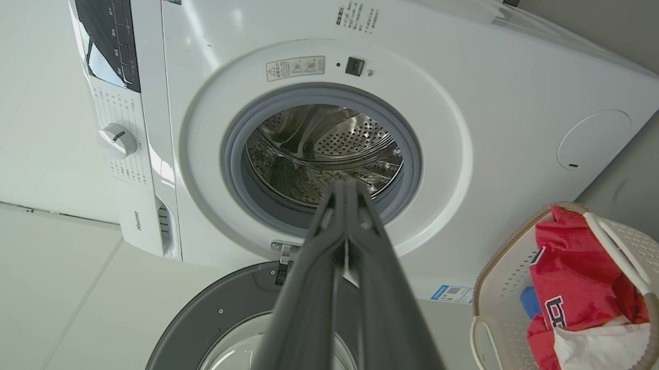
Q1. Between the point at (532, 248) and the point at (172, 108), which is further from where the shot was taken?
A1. the point at (532, 248)

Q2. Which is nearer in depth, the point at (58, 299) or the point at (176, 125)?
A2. the point at (176, 125)

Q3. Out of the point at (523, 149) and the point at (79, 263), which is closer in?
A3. the point at (523, 149)

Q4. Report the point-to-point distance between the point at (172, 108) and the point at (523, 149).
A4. 53.5 cm

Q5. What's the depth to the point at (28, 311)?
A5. 123.9 cm

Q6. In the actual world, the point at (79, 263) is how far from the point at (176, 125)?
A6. 136.6 cm

